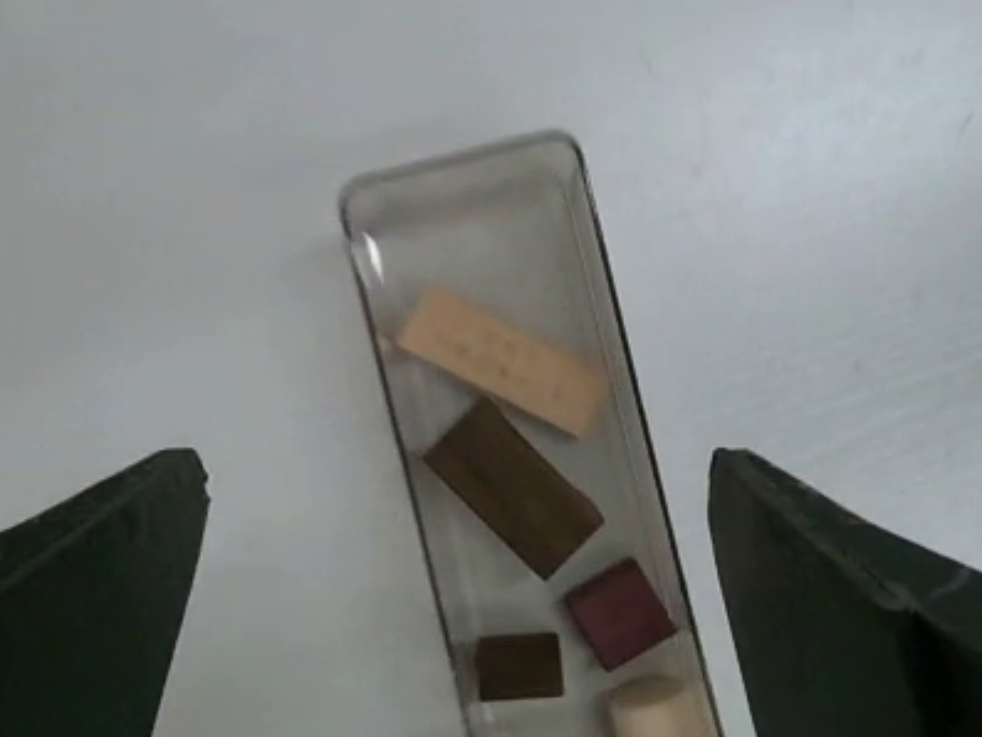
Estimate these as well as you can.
1. To help a person at the camera spot the pale beige cylinder @ 651,728, should I tell them it's left or right of the flat tan slab @ 495,357?
Options: left | right
right
2. If a level laser beam moves upward across the image from its bottom, which of the pale beige cylinder @ 651,728 or the dark brown slab @ 518,488 does it cross first?
Options: the pale beige cylinder | the dark brown slab
the pale beige cylinder
3. Which side of the image centre is crowded by the pale beige cylinder @ 651,728, right or left?
Options: left | right
right
4. If a horizontal line swept up the image from its bottom edge, which would it touch first, the flat tan slab @ 495,357 or the reddish-brown cube @ 619,609?
Options: the reddish-brown cube | the flat tan slab
the reddish-brown cube
